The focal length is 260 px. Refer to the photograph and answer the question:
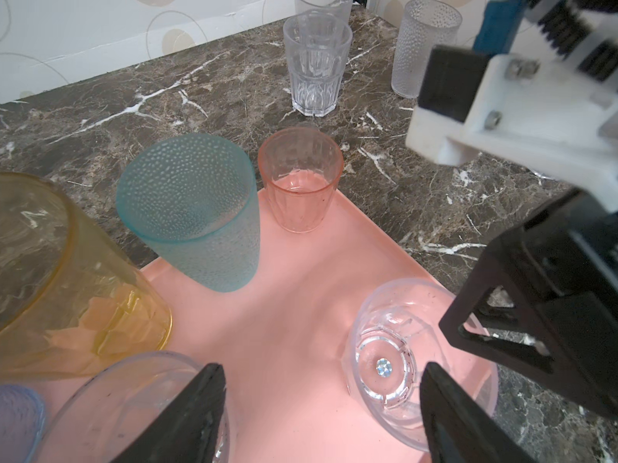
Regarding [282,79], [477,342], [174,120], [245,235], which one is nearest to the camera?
[477,342]

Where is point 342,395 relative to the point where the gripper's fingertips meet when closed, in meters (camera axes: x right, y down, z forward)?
(0.024, 0.074, 0.116)

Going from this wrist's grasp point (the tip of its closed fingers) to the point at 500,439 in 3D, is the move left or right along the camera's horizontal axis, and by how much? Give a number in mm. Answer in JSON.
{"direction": "right", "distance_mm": 42}

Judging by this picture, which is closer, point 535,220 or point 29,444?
point 535,220

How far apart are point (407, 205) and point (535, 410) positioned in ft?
0.690

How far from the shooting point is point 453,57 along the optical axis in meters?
0.108

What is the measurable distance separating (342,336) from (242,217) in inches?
5.54

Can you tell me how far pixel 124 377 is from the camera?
0.471 feet

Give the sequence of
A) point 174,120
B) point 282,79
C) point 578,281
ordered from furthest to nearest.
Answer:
point 282,79 → point 174,120 → point 578,281

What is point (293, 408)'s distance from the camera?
0.205 metres

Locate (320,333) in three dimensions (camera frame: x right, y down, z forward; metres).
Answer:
(0.010, 0.085, 0.232)

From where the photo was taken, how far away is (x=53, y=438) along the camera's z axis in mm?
124

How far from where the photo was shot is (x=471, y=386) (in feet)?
0.694

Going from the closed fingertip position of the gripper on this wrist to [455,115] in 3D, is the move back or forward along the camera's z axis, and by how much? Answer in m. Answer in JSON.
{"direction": "forward", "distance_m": 0.021}

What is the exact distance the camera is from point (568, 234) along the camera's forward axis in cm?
6.6

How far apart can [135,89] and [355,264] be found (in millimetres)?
388

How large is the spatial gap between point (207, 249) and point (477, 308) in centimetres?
14.9

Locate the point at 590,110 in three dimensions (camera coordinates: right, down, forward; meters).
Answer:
(0.101, -0.041, 0.089)

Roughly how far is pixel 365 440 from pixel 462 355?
109 millimetres

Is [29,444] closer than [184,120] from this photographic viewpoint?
Yes

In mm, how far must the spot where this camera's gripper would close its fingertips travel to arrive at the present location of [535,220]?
100

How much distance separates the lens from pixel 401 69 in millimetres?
381

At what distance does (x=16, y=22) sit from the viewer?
346mm

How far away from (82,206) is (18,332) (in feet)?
0.787

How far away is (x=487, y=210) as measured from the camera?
30.8cm

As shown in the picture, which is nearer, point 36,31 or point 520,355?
point 520,355

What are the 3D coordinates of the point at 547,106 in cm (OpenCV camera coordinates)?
(9.4, -4.6, 9.7)
